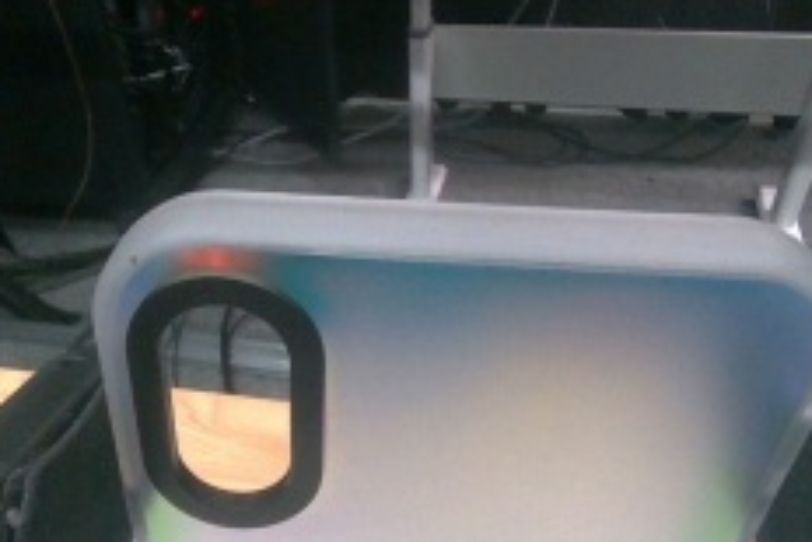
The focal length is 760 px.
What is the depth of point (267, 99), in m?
1.90
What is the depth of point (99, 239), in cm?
166.7
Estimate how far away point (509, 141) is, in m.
1.93
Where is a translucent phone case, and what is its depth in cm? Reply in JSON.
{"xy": [477, 501], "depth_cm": 7.6}
